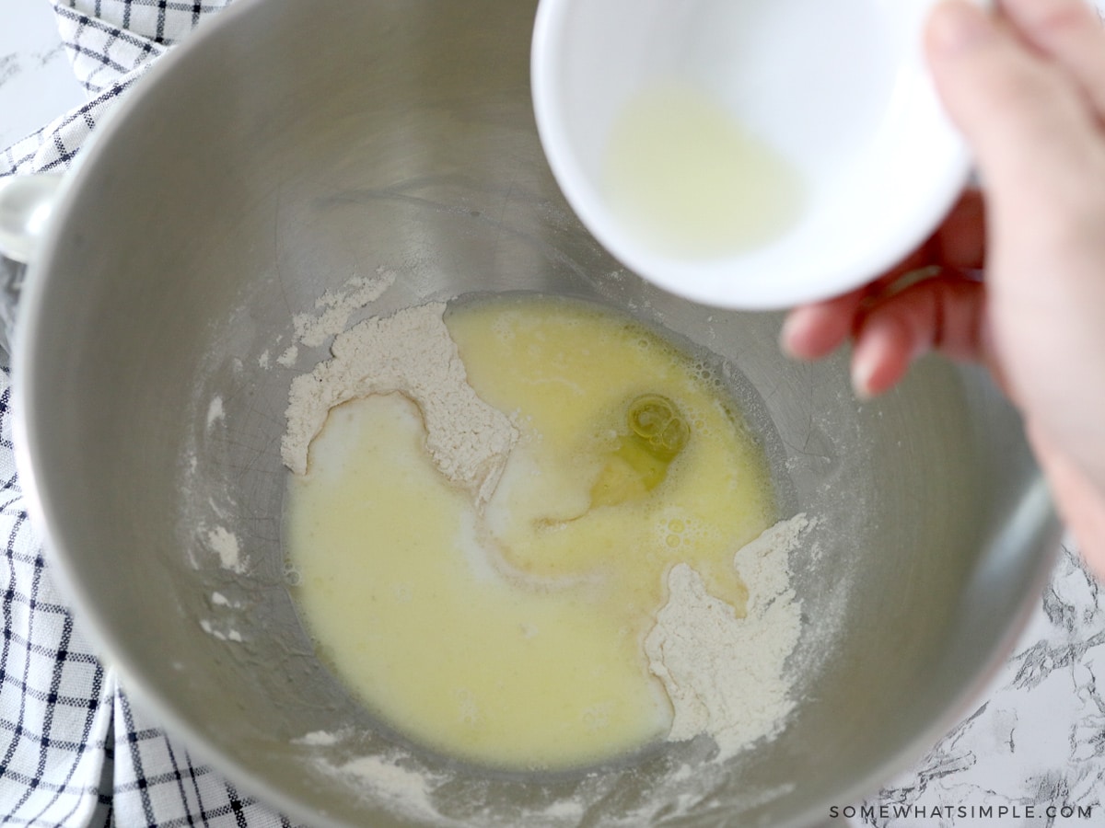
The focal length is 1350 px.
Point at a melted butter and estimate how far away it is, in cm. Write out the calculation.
Location: (534, 553)
Endpoints: (368, 706), (692, 361)
Span in the image = sqrt((692 - 368)**2 + (706 - 361)**2) = 473 px
Real span ~ 11.7 cm
Distance = focal length * real span / span in the image = 1350 * 11.7 / 473 = 33.4 cm
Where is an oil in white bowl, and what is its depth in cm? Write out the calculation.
Location: (695, 177)
Endpoints: (611, 131), (792, 225)
Span in the image = sqrt((792 - 611)**2 + (225 - 131)**2) = 204 px
Real span ~ 3.8 cm
Distance = focal length * real span / span in the image = 1350 * 3.8 / 204 = 25.1 cm
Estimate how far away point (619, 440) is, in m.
0.35
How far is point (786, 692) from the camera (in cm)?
30.8
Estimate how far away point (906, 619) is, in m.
0.30
